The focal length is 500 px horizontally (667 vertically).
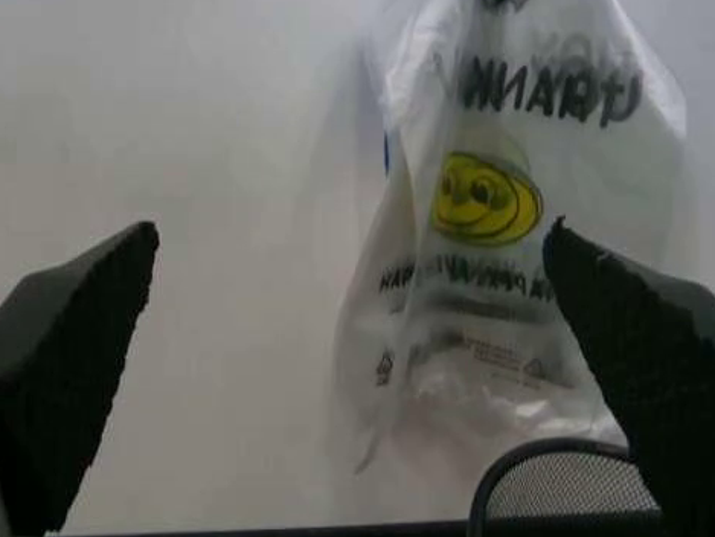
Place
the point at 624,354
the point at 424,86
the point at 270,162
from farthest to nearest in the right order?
1. the point at 270,162
2. the point at 424,86
3. the point at 624,354

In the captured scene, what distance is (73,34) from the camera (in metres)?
0.40

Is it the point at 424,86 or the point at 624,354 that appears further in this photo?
the point at 424,86

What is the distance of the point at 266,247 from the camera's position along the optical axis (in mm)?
490

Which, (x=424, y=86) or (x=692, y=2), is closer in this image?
(x=424, y=86)

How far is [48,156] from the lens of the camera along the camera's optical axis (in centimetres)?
42.4

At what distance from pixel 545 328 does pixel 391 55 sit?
0.859ft

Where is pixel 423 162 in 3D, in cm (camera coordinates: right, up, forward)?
(5.0, 6.2, 39.1)

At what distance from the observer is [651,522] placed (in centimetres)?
69.4

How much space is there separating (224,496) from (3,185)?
335 millimetres

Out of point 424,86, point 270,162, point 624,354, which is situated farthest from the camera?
point 270,162

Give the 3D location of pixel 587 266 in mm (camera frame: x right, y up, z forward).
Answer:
(49, 1, 113)

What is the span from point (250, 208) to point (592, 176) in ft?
1.04

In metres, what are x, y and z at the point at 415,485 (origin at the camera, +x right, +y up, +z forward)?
(0.067, -0.193, 0.608)

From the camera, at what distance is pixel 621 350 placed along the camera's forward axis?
10.4 centimetres

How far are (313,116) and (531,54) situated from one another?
0.20 meters

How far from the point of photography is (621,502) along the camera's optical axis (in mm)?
681

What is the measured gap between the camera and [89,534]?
539 mm

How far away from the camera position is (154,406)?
0.51m

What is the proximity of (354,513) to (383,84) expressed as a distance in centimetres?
38.9

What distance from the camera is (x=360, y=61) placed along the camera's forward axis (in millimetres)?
460

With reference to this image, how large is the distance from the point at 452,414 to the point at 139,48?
0.42 meters
